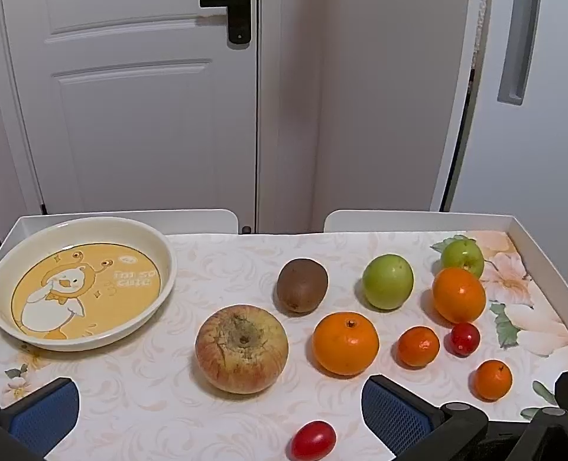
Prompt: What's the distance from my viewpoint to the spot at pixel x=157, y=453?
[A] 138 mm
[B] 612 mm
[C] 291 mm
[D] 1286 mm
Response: C

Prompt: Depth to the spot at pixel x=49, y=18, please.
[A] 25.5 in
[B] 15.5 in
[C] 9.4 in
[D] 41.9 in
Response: D

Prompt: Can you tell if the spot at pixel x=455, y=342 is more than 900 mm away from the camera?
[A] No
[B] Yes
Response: A

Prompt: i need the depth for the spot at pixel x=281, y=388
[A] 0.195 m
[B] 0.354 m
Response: B

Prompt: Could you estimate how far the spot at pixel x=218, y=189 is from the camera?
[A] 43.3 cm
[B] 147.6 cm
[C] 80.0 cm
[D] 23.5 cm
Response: B

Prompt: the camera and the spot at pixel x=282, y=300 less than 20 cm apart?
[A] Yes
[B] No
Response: B

